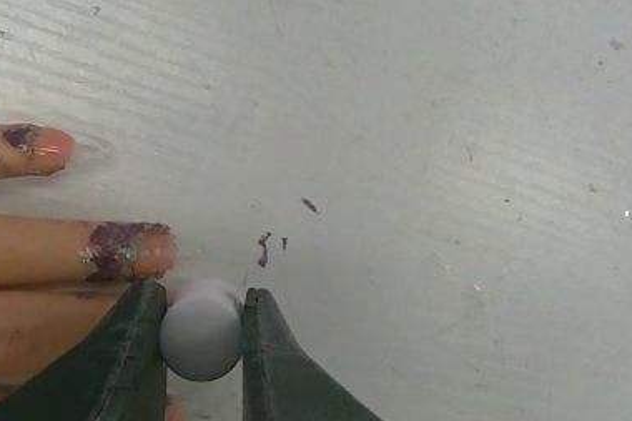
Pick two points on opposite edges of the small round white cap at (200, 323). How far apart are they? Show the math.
Real span ~ 1.8 cm
Edges: (200, 280), (200, 380)
Span in the image = 380 - 280 = 100 px
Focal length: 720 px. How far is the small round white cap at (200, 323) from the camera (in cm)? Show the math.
Distance from the camera = focal length * real span / span in the image = 720 * 1.8 / 100 = 13.0 cm
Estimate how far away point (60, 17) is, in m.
0.166
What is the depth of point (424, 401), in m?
0.195
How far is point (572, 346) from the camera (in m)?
0.205
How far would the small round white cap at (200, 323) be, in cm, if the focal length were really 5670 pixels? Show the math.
Distance from the camera = focal length * real span / span in the image = 5670 * 1.8 / 100 = 102.1 cm
